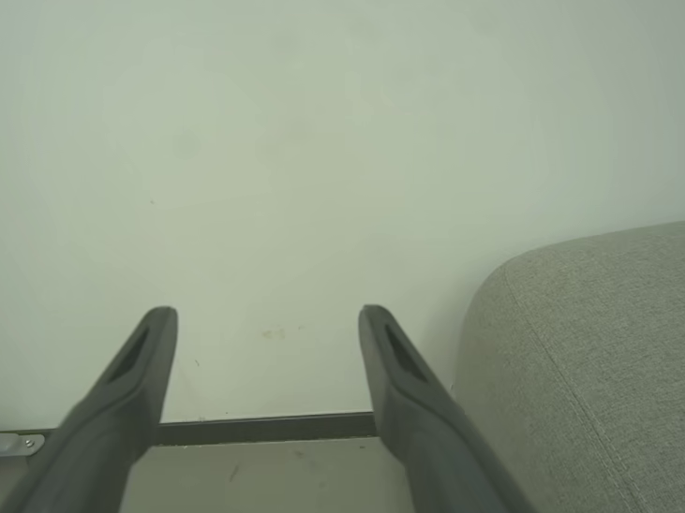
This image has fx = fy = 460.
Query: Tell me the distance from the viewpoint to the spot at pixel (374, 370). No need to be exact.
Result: The spot at pixel (374, 370) is at a depth of 10 centimeters.
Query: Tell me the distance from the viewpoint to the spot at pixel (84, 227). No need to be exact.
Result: The spot at pixel (84, 227) is at a depth of 57 centimeters.
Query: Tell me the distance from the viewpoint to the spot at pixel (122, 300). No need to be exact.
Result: The spot at pixel (122, 300) is at a depth of 61 centimeters.
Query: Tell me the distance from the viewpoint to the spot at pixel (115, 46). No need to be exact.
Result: The spot at pixel (115, 46) is at a depth of 48 centimeters.
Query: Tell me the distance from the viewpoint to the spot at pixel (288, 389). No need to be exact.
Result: The spot at pixel (288, 389) is at a depth of 67 centimeters.
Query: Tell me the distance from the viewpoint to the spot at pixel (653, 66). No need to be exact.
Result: The spot at pixel (653, 66) is at a depth of 47 centimeters.
